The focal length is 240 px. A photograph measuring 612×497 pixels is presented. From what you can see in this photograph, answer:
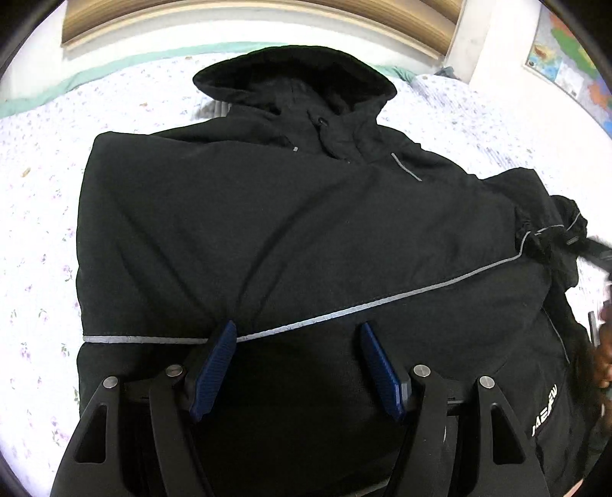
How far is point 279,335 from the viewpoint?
0.357 ft

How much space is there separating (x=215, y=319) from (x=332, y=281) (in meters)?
0.06

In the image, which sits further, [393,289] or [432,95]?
[432,95]

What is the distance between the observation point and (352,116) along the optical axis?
0.24 m

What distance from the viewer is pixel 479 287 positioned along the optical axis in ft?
0.50

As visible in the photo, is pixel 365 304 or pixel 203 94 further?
pixel 203 94

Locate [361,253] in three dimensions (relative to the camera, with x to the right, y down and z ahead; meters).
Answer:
(0.035, -0.003, 0.137)

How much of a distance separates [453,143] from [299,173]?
0.42m

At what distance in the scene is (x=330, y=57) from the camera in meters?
0.24

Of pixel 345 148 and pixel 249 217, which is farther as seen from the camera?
pixel 345 148

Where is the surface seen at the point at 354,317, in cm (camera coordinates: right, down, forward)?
(2.8, 3.1, 12.1)

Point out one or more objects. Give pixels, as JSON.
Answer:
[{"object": "striped headboard", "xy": [267, 2]}, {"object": "map", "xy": [565, 72]}, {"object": "floral-printed bedspread", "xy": [41, 213]}]

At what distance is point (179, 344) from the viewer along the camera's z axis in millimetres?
92

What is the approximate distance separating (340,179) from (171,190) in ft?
0.36

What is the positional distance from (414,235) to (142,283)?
0.17 metres

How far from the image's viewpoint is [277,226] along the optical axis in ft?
0.43

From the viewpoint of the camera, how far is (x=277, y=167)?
14.7 centimetres

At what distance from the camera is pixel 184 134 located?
0.15 meters
